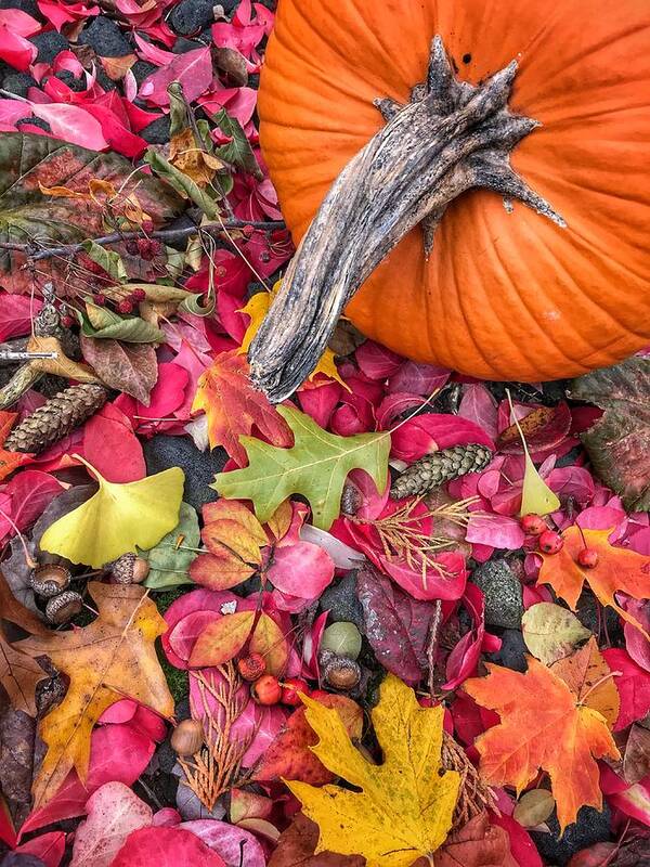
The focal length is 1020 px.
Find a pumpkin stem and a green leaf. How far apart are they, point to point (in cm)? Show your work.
Pumpkin stem: pixel (391, 208), depth ≈ 39.6 cm
Green leaf: pixel (304, 467), depth ≈ 46.0 cm
Gap in the image plane ≈ 10.9 cm
Depth gap = 46.0 - 39.6 = 6.4 cm
Straight-line distance = √(gap in the image plane² + depth gap²) = √(10.9² + 6.4²) = 12.6 cm
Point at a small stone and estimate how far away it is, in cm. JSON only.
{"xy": [187, 463], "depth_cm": 47.7}
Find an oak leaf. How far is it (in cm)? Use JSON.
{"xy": [99, 677], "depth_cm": 43.7}
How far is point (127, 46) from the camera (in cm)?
53.7
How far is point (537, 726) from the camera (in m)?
0.440
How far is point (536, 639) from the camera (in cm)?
46.5
